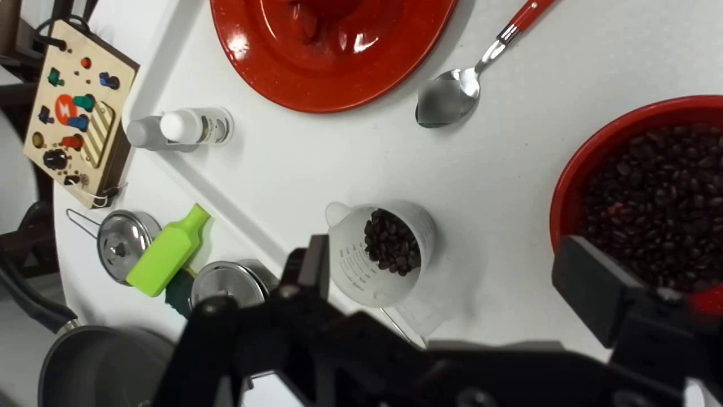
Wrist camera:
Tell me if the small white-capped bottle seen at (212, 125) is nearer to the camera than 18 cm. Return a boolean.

false

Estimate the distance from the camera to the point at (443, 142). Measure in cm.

about 37.6 cm

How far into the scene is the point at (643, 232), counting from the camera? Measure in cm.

about 31.0 cm

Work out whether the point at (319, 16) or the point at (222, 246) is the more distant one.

the point at (222, 246)

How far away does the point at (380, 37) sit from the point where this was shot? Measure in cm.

about 37.9 cm

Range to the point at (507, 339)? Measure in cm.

about 38.0 cm

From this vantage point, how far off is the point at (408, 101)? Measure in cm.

about 38.4 cm

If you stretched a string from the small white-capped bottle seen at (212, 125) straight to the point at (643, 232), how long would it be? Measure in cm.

about 40.4 cm

